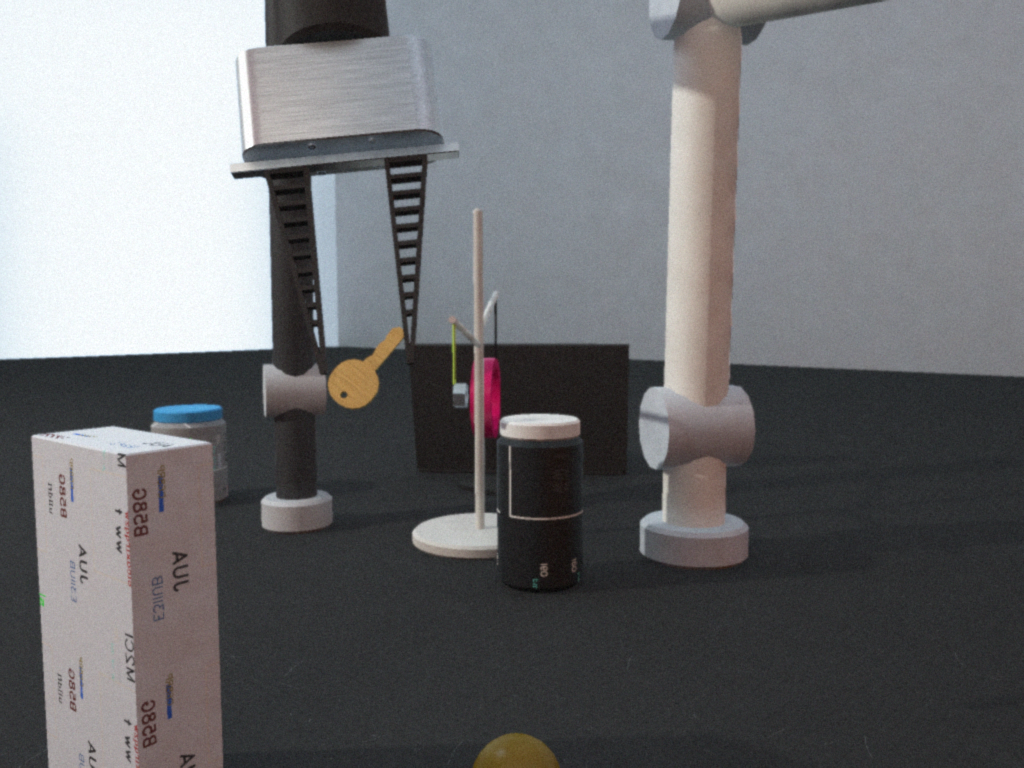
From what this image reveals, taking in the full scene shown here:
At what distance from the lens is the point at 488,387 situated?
3.204 feet

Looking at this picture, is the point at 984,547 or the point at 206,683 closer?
the point at 206,683

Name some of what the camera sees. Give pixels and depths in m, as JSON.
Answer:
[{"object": "nut", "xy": [460, 395], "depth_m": 0.710}]

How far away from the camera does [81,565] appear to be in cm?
38.7

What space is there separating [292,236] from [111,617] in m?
0.222

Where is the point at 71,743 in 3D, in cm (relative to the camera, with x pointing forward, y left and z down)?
(40.7, 21.2, 17.3)

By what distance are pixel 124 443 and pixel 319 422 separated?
1.485 metres

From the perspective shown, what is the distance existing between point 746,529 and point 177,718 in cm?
56.8

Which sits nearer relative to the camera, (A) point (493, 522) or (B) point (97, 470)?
(B) point (97, 470)

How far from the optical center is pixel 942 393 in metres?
2.444

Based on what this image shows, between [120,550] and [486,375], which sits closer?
[120,550]

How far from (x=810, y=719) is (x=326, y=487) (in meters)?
0.793

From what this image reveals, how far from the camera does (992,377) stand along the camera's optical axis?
9.899 ft

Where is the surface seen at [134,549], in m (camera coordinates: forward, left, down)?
(0.360, 0.160, 0.070)

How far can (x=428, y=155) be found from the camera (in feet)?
1.631

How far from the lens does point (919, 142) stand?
324.2 cm

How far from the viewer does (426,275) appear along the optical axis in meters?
5.280

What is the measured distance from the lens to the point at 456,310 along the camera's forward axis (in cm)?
511.0
